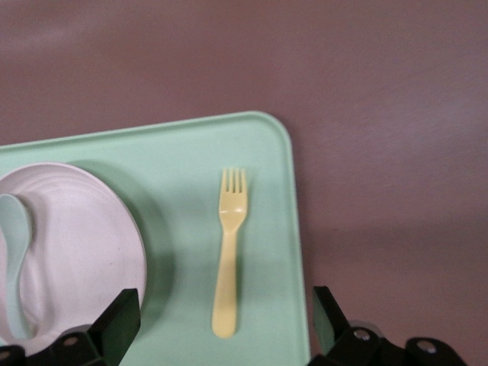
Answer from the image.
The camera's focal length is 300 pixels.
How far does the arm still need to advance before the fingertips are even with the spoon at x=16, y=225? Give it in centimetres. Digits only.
13
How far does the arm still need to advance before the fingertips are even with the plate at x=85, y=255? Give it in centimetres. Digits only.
13
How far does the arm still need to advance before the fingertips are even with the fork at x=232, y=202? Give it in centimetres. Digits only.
10
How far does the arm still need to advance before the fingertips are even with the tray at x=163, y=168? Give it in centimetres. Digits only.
12
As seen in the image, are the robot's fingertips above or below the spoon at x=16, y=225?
below
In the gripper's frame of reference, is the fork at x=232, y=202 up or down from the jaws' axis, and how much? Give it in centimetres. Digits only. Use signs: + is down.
-3
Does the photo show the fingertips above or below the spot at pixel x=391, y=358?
above
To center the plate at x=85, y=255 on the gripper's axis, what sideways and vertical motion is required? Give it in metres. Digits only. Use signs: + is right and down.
[-0.15, 0.03]
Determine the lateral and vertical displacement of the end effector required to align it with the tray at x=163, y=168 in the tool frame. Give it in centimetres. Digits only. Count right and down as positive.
[-7, -6]
